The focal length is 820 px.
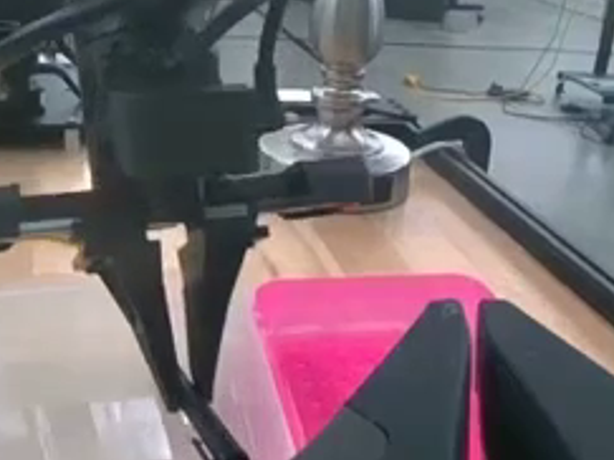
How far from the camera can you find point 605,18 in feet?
14.263

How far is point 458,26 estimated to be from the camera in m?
5.043

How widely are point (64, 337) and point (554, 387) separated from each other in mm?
380

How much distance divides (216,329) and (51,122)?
0.410 m

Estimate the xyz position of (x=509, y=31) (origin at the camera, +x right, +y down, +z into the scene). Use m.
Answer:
(1.278, -1.249, 5.013)

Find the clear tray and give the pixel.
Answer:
[64, 415]

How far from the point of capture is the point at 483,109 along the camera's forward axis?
407.1 cm

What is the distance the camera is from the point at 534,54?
481.6cm

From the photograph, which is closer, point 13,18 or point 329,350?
point 329,350

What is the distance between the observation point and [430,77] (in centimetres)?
442.8

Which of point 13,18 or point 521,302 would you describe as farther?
point 13,18

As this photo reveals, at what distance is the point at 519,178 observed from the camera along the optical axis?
3217 mm

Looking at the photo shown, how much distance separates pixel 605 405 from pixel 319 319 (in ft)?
1.245

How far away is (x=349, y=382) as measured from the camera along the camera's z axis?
1.374 ft

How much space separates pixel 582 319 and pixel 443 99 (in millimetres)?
3697

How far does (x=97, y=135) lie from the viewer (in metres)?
0.341

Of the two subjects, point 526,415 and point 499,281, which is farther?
point 499,281

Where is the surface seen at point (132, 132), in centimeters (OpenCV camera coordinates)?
(-6.3, -3.6, 30.9)
